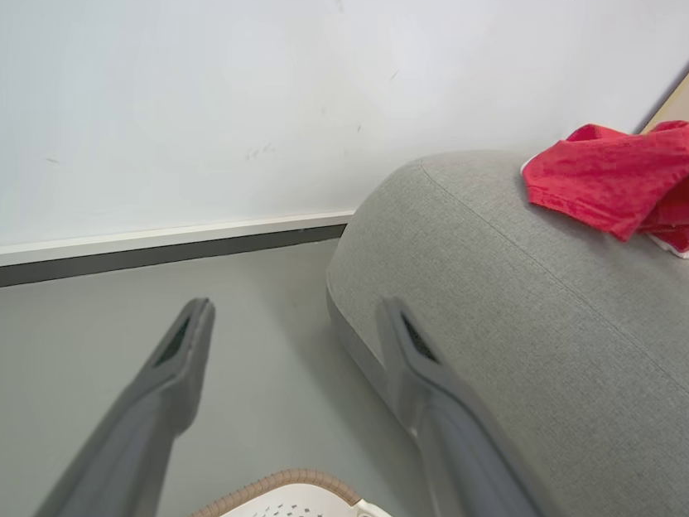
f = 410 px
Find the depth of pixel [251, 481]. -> 17.8 in
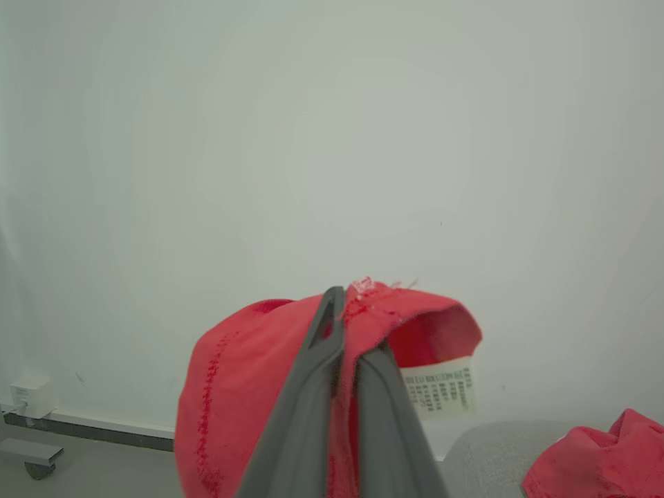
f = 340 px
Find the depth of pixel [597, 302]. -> 23.9 in
